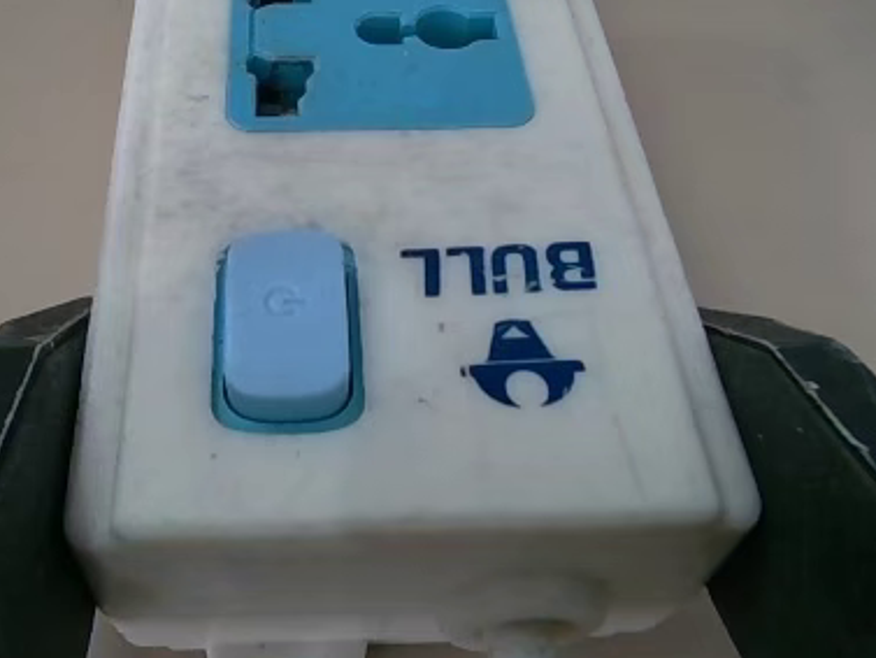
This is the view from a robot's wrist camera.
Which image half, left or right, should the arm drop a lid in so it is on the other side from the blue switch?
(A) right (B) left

A

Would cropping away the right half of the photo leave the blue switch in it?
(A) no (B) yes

B

